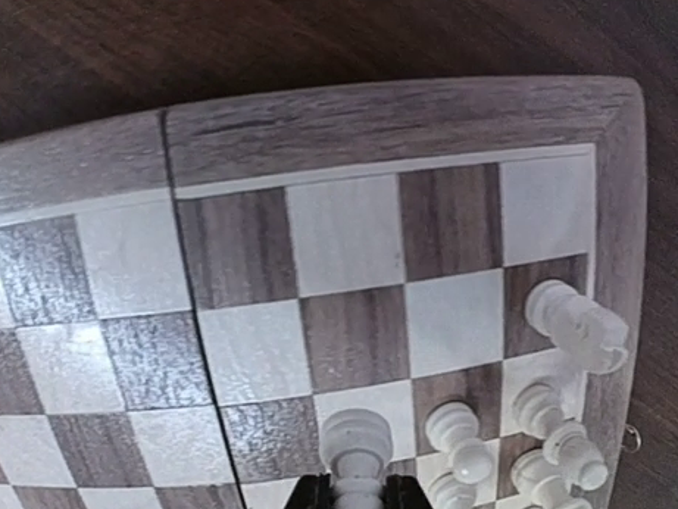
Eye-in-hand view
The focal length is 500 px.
<question>Can you tell how far the cream pawn near (358, 450) is from the camera?
[A] 9.9 centimeters
[B] 20.0 centimeters</question>
<answer>A</answer>
<question>For this image, determine the depth of pixel (288, 446).
[A] 21.4 centimeters
[B] 31.3 centimeters
[C] 14.7 centimeters</question>
<answer>C</answer>
<question>Camera-to-cream knight near (578, 325) range?
[A] 46.2 centimeters
[B] 23.4 centimeters
[C] 11.9 centimeters</question>
<answer>C</answer>
